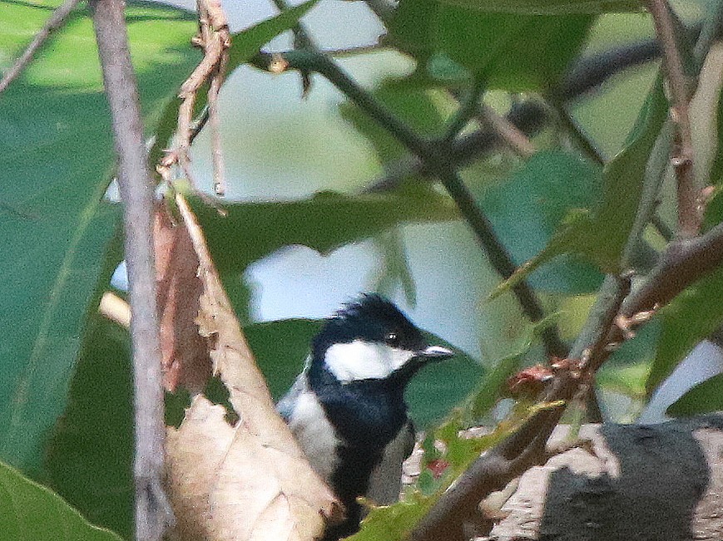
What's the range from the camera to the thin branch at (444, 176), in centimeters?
About 55.0 centimeters

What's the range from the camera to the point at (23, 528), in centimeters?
About 40.8 centimeters

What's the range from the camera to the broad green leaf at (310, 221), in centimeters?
About 54.9 centimeters

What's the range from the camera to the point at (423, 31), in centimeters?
About 55.2 centimeters

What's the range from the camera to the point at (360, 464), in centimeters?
About 59.8 centimeters

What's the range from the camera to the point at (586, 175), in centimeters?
About 55.3 centimeters

